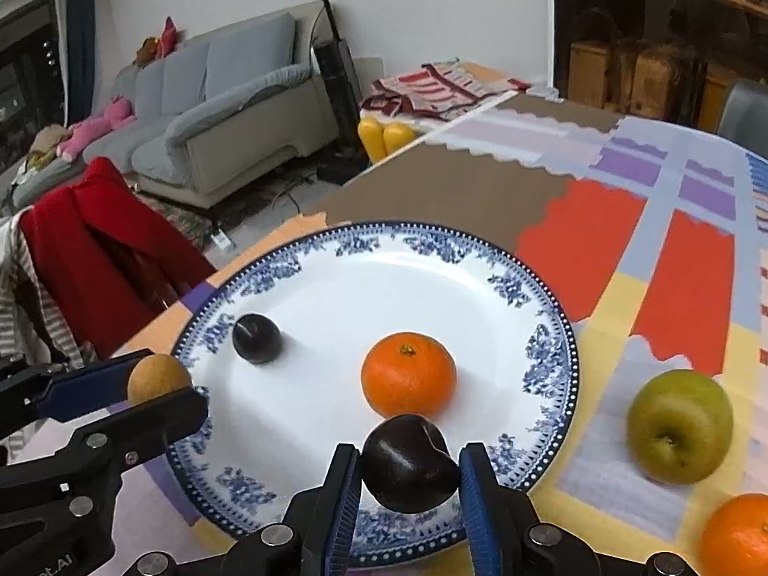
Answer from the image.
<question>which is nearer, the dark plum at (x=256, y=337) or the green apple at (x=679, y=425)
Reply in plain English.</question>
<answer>Measured from the camera, the closer of the dark plum at (x=256, y=337) and the green apple at (x=679, y=425) is the green apple.</answer>
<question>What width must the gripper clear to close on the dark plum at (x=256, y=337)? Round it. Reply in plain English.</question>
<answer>In reality, the dark plum at (x=256, y=337) is 0.03 m wide.</answer>
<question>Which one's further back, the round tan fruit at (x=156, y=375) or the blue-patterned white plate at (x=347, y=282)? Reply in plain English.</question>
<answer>Of the pair the round tan fruit at (x=156, y=375) and the blue-patterned white plate at (x=347, y=282), the one farther out is the blue-patterned white plate.</answer>
